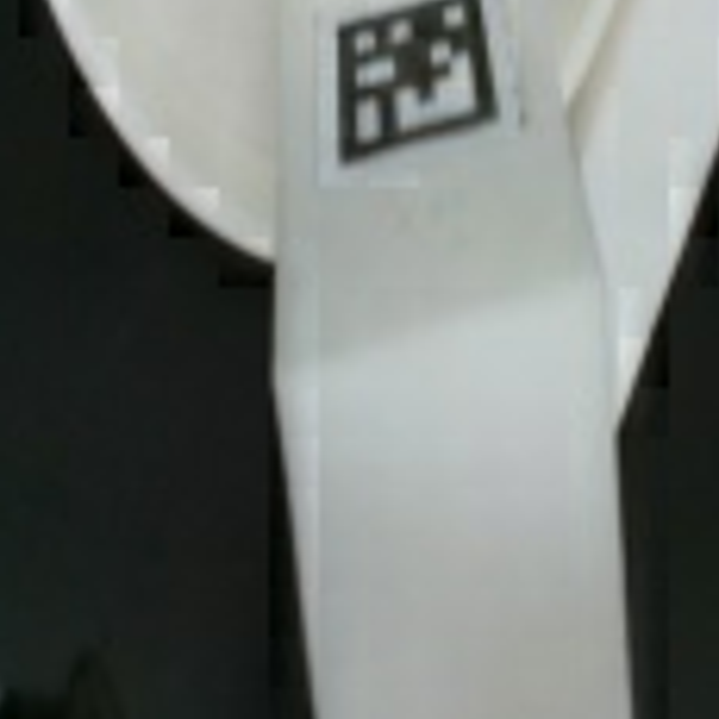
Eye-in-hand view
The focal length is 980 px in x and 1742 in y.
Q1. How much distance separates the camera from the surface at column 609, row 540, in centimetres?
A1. About 10.7 cm.

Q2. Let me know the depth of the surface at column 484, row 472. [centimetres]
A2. About 10.5 cm.

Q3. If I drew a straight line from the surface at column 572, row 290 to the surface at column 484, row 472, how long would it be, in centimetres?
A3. About 1.4 cm.

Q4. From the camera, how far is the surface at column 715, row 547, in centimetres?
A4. About 21.3 cm.

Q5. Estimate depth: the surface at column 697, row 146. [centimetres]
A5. About 15.9 cm.

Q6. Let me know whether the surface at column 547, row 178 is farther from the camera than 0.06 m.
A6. Yes.

